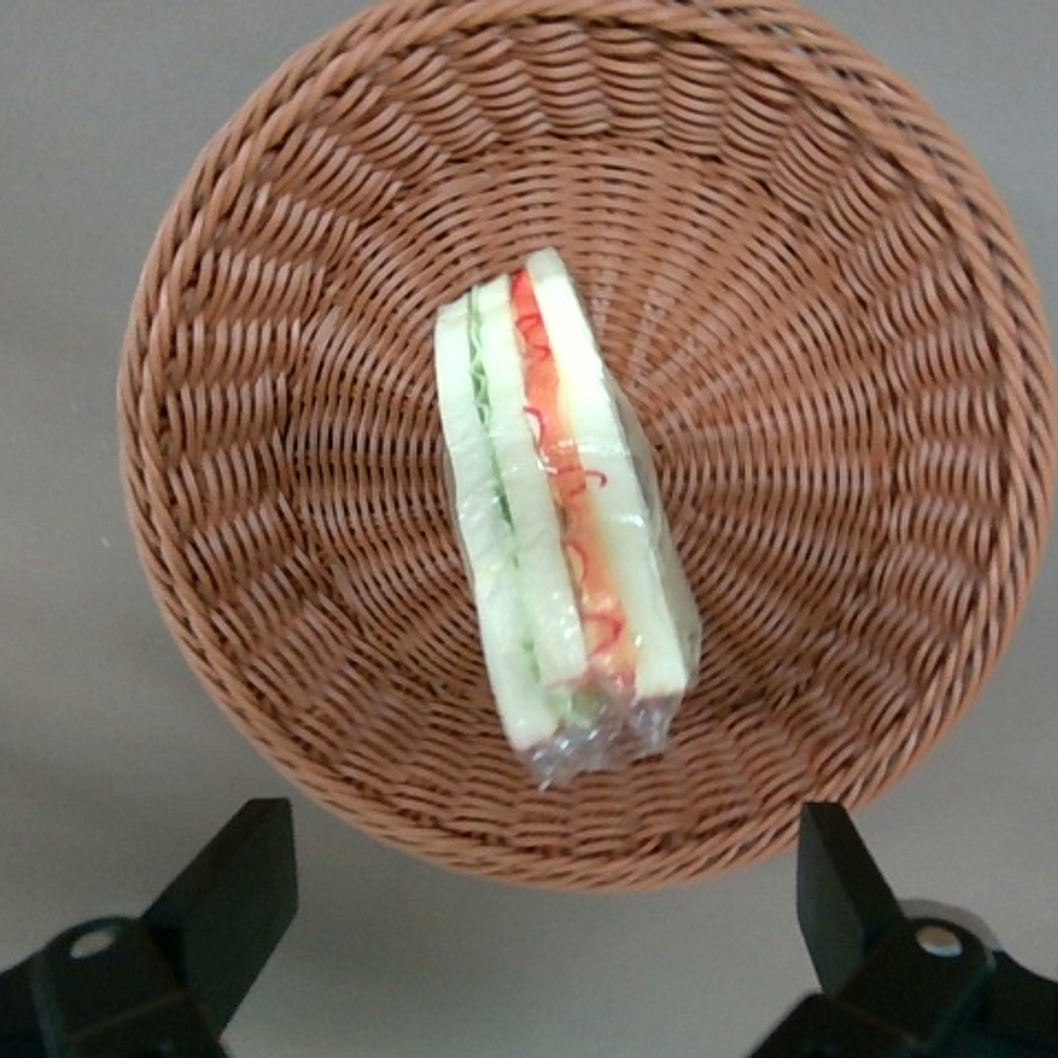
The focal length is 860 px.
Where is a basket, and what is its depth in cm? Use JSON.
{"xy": [876, 439], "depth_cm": 30.2}
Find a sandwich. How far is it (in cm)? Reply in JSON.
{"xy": [554, 530], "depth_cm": 22.2}
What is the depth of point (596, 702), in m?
0.21
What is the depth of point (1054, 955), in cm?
36.9
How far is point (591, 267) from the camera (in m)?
0.29
